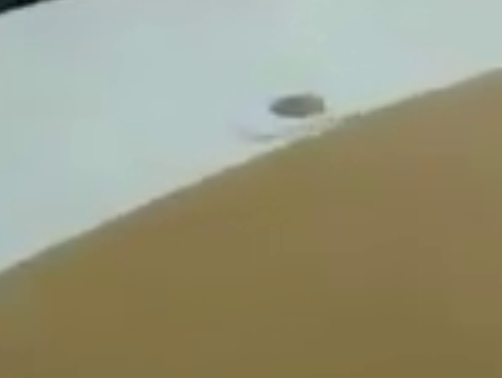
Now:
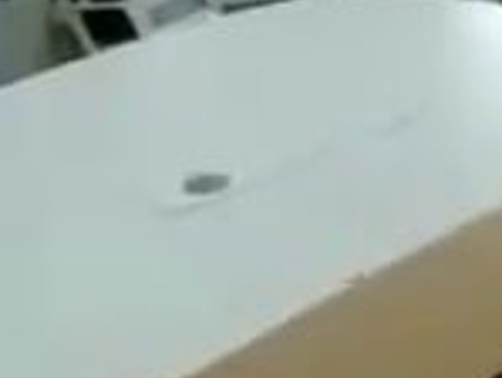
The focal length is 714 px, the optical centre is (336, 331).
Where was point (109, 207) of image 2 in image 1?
[180, 120]
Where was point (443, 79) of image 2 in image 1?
out of view
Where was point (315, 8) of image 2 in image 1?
out of view
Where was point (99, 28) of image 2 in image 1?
out of view
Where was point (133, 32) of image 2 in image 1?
out of view
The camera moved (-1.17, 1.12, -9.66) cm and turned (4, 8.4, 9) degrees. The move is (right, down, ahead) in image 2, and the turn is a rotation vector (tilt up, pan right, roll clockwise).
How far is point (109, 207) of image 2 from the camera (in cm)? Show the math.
In image 1: (180, 120)
Lens distortion: too large to triangulate
Estimated depth: about 56.7 cm
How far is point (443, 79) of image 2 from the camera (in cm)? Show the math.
In image 1: out of view, so can't triangulate
Estimated depth: about 76.3 cm
